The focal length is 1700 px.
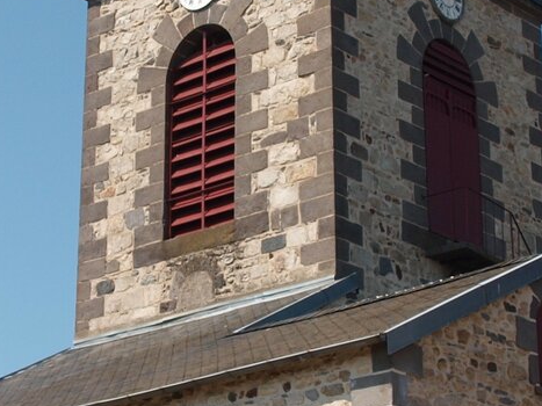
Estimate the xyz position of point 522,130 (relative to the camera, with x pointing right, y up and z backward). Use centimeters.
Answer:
(287, 83, -1944)

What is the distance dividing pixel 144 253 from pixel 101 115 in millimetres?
2013

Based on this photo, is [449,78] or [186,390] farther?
[449,78]

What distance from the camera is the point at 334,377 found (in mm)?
12742

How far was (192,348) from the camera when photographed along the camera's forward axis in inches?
605

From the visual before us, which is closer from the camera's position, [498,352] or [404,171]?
[498,352]

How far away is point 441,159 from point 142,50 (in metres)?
3.65

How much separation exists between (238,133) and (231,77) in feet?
2.60

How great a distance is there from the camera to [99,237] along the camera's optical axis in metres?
18.8

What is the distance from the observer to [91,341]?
18405 mm

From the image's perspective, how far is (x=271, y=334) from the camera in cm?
1433

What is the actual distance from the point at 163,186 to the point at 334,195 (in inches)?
100

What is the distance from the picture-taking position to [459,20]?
754 inches

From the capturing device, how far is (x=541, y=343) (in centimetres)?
1427

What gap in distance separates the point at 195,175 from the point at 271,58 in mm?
1510

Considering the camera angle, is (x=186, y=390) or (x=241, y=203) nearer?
(x=186, y=390)

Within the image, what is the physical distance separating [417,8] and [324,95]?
214 centimetres

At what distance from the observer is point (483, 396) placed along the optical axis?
13333mm

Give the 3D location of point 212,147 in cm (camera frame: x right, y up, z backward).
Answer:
(-62, 59, -1806)

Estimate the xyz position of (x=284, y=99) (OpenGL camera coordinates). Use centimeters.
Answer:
(14, 107, -1747)

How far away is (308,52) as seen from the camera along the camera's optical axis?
17.4m
